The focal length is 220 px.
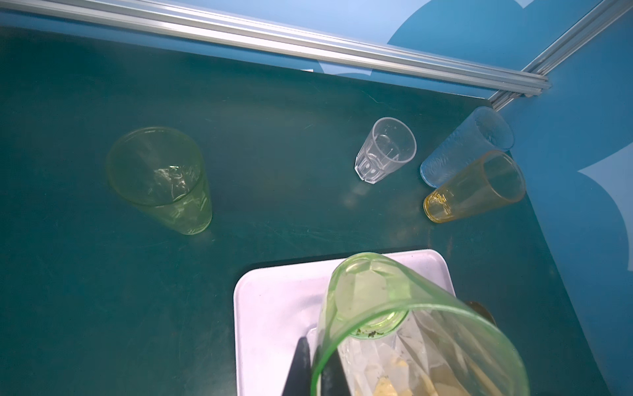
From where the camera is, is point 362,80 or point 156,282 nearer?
point 156,282

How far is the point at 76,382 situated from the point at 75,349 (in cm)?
3.4

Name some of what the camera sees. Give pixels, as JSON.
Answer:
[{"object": "short green glass", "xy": [394, 325]}, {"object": "tall green glass", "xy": [161, 179]}]

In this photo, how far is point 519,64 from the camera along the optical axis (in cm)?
54.9

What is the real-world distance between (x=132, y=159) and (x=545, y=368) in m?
0.74

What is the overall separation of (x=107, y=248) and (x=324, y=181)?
13.09 inches

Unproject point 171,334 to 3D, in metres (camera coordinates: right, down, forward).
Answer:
(-0.183, 0.149, 0.287)

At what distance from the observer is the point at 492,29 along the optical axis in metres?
0.47

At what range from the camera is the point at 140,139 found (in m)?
0.22

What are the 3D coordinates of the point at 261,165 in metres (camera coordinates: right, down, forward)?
(-0.089, -0.076, 0.387)

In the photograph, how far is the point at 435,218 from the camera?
44.2 cm

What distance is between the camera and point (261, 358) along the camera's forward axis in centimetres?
30.4

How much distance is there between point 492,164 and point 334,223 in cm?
26.4

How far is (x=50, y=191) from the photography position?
29.6cm

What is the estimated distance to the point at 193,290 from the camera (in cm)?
30.7

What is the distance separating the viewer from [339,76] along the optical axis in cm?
50.0

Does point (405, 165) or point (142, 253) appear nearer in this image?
point (142, 253)

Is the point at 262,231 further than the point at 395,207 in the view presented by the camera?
No
